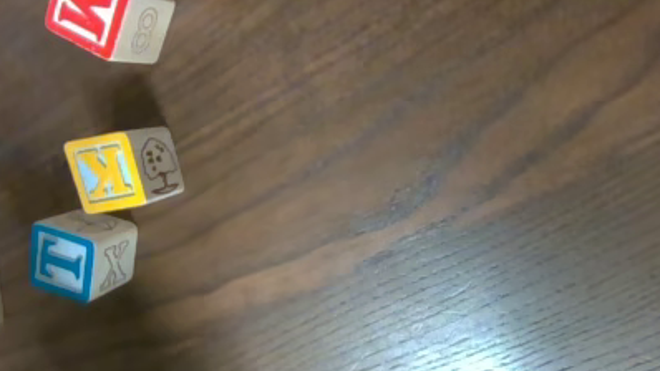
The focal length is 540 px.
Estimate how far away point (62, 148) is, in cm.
25.1
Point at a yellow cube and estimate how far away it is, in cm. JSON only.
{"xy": [123, 163], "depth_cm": 21.5}
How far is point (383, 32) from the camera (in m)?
0.22
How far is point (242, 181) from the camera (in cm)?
24.3
